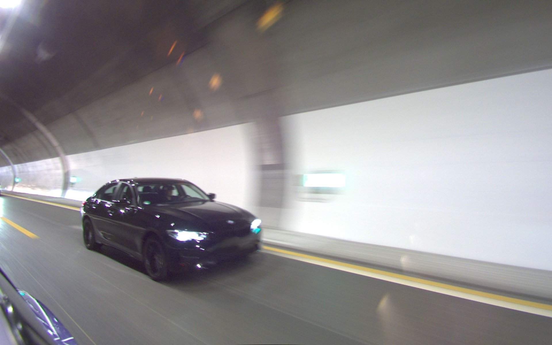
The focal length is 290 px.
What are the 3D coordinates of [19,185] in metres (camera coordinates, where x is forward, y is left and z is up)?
(31.79, 27.91, -1.51)

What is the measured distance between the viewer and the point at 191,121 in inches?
400

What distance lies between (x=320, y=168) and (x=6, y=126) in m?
29.4

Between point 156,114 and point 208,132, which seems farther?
point 156,114

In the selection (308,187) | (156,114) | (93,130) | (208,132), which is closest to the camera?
(308,187)

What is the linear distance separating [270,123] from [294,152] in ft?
3.60

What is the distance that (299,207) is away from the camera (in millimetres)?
7469

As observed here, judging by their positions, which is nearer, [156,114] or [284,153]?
[284,153]

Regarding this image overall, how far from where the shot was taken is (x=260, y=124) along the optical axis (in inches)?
325

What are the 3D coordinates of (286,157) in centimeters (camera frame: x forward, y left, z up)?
(788, -40, 37)

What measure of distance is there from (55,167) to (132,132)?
14.8m

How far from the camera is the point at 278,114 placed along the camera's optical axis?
776 centimetres

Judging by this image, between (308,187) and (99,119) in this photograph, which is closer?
(308,187)

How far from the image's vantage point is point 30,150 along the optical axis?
25.5 metres

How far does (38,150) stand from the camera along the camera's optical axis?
24.2 metres

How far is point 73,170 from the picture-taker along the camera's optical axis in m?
20.0

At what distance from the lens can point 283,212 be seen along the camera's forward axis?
25.5 feet

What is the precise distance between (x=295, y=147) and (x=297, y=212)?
1.69m

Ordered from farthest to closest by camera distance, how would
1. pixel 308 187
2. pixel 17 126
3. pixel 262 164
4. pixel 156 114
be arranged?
pixel 17 126, pixel 156 114, pixel 262 164, pixel 308 187

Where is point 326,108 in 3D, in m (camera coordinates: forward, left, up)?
(6.78, -1.29, 1.45)

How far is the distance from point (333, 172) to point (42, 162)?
2803cm

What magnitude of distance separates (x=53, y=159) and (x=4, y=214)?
12.7 meters

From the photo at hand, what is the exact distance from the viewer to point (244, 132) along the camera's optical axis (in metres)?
8.71
